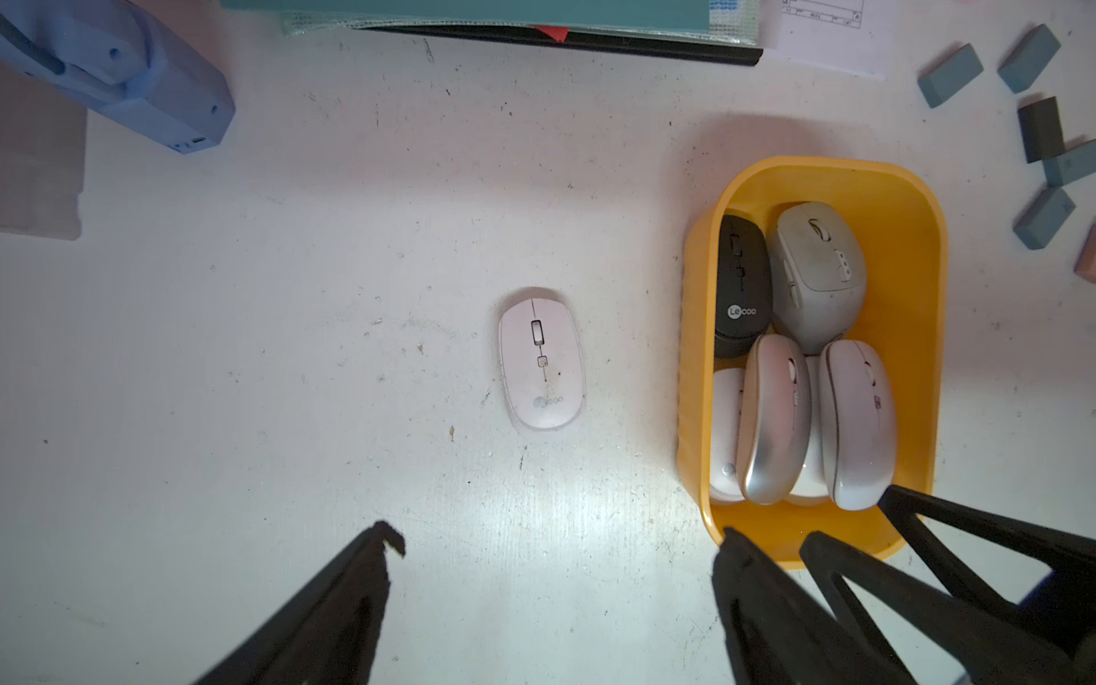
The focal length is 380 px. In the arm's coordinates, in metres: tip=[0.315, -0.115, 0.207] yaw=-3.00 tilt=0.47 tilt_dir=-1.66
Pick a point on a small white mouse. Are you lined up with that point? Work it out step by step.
Small white mouse: at (538, 338)
Going straight down, the gripper lands at: (520, 413)
Offset right in the image ≈ 0.013 m
Offset up in the image ≈ 0.048 m
Image right, in the arm's axes = (cos(yaw), sin(yaw)) = (cos(-3.00), sin(-3.00)) = (-0.990, -0.141)
Image up, in the arm's axes = (-sin(yaw), cos(yaw)) = (0.141, -0.990)
Move = offset right × image right + offset up × image up = 0.013 × (-0.990, -0.141) + 0.048 × (0.141, -0.990) = (-0.006, -0.049) m
New position = tip + move = (0.315, -0.115) + (-0.006, -0.049) = (0.309, -0.164) m
Length of the move = √((-0.006)² + (-0.049)²) = 0.049 m
Lined up (within 0.02 m)? 0.049 ≥ 0.02, so no
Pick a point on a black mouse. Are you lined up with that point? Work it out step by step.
Black mouse: at (744, 277)
Going straight down, the gripper lands at: (520, 413)
Offset right in the image ≈ 0.160 m
Offset up in the image ≈ 0.088 m
Image right, in the arm's axes = (cos(yaw), sin(yaw)) = (cos(-3.00), sin(-3.00)) = (-0.990, -0.141)
Image up, in the arm's axes = (-sin(yaw), cos(yaw)) = (0.141, -0.990)
Move = offset right × image right + offset up × image up = 0.160 × (-0.990, -0.141) + 0.088 × (0.141, -0.990) = (-0.146, -0.110) m
New position = tip + move = (0.315, -0.115) + (-0.146, -0.110) = (0.169, -0.225) m
Length of the move = √((-0.146)² + (-0.110)²) = 0.183 m
Lined up (within 0.02 m)? 0.183 ≥ 0.02, so no
